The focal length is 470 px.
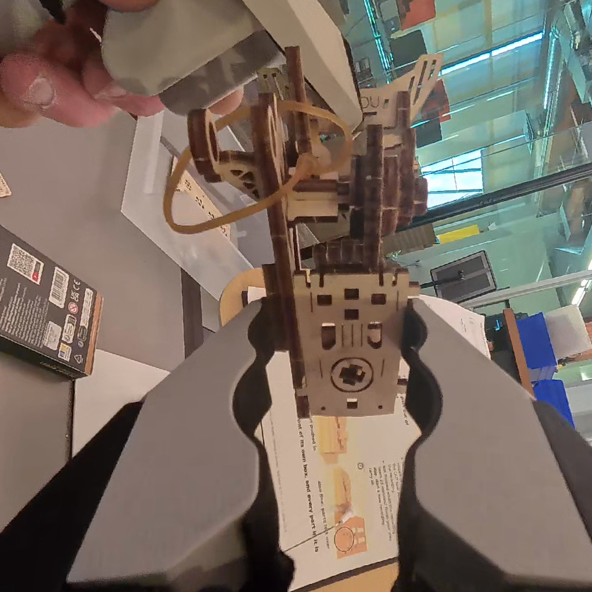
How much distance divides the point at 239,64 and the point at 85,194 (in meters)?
0.456

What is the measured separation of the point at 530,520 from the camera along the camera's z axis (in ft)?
0.207

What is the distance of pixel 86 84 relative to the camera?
18.3 centimetres

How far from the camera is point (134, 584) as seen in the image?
6.0 centimetres

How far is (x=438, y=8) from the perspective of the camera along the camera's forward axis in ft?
17.132

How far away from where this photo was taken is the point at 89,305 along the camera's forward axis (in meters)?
0.492

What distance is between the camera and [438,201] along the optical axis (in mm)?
5012

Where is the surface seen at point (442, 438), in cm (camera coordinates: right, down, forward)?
(2.7, 2.6, 8.0)

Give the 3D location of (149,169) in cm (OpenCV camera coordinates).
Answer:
(-17.9, -15.0, 62.8)

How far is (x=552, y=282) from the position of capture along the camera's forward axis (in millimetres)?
3864

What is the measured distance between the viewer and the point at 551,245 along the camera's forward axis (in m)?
4.552

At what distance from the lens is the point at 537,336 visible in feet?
5.376

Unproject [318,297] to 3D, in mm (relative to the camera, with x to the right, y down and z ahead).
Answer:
(7, 2, 127)
